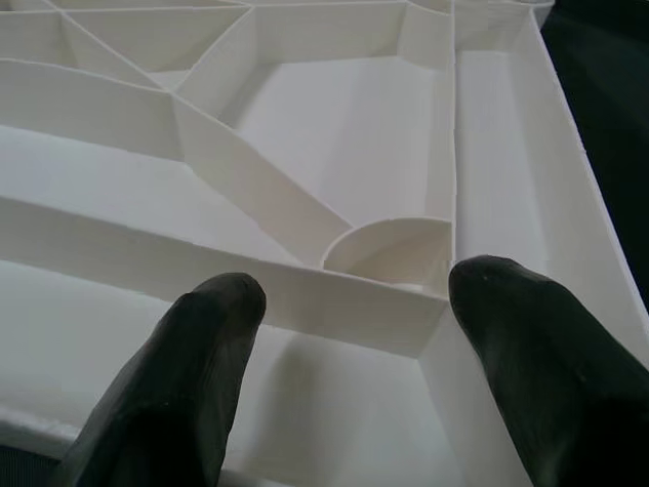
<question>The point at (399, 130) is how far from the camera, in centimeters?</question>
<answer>~21.3 centimeters.</answer>
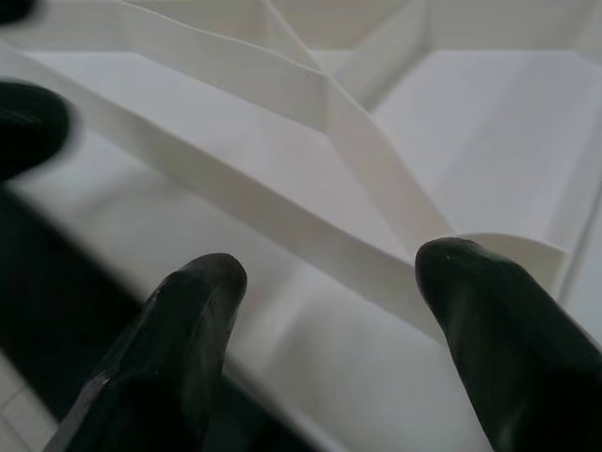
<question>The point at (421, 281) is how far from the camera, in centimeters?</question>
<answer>~10.0 centimeters.</answer>
